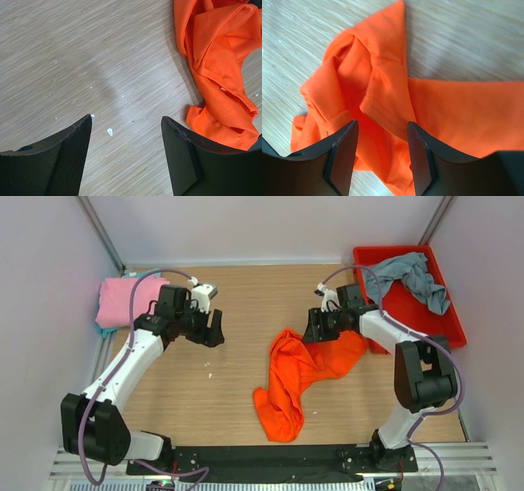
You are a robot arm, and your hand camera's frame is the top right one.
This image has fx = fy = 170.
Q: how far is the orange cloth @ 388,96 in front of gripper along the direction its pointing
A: Roughly 2.0 centimetres
